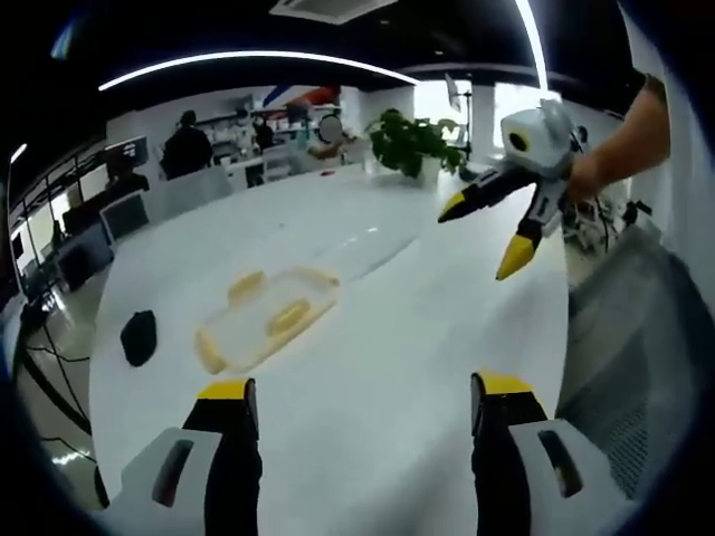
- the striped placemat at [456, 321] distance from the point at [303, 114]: not visible
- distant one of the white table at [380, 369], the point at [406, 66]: the point at [406, 66]
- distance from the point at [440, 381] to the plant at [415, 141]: 74.7cm
